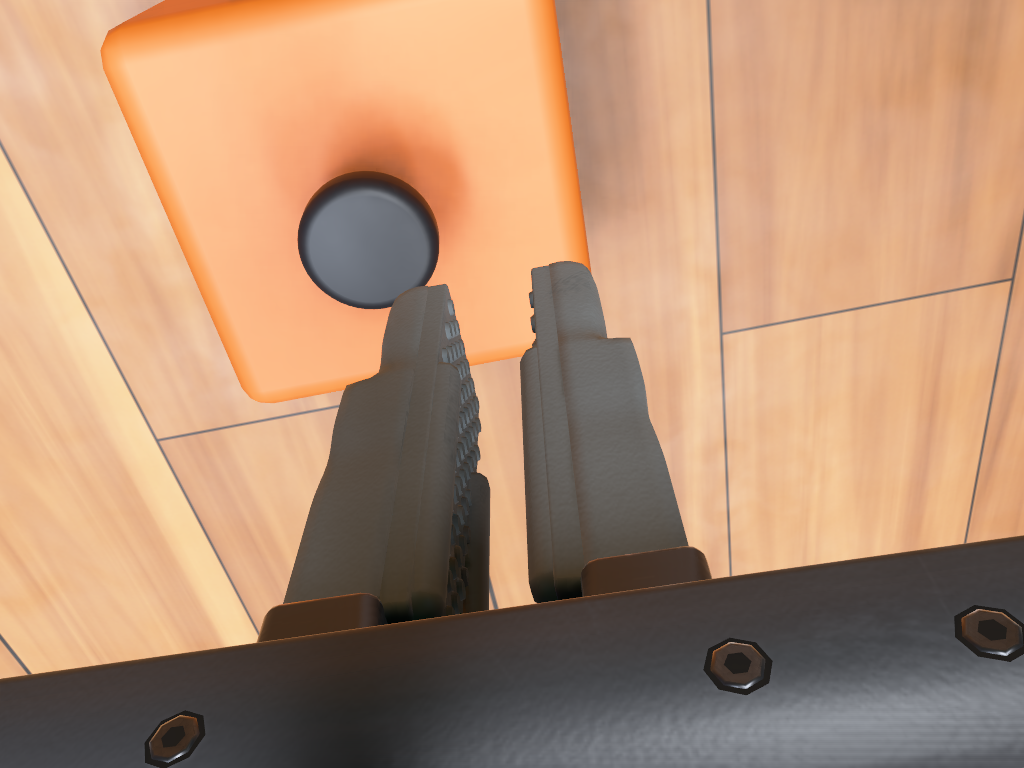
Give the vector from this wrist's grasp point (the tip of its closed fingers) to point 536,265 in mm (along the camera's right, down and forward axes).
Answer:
(10, -31, 114)

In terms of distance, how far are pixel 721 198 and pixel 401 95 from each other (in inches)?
6.75

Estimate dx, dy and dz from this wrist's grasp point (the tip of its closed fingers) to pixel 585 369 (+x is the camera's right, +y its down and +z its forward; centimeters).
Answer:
(1.2, 0.6, -4.1)

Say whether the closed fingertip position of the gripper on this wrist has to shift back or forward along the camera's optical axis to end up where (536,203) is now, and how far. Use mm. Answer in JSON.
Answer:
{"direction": "forward", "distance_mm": 102}

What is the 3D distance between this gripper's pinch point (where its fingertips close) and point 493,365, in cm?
24.0

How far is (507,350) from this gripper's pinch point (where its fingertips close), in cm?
13.1

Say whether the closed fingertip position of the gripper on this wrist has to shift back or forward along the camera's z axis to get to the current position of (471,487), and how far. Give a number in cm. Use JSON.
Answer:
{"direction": "back", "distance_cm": 2.1}

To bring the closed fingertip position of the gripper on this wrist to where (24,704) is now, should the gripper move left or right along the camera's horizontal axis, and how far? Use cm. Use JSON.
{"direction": "left", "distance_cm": 4.0}

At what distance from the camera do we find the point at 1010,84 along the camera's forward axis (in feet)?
1.105

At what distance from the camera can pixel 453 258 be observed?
0.865ft

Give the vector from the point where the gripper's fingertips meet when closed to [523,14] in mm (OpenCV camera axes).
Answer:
(5, -94, 72)

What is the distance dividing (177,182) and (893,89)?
0.278 m

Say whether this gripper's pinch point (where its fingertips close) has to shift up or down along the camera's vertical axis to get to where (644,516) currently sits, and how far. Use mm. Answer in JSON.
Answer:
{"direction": "down", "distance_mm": 22}

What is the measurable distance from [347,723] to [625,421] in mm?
53

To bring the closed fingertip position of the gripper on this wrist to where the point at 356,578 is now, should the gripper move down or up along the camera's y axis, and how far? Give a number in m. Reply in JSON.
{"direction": "down", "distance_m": 0.029}

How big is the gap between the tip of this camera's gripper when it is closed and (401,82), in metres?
0.115

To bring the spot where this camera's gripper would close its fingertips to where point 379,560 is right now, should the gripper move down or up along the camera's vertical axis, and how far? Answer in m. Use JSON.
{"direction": "down", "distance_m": 0.027}

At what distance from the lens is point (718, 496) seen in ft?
1.474

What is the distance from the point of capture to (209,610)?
0.469 metres

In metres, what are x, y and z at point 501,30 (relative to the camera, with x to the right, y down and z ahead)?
(-0.003, -0.098, 0.227)
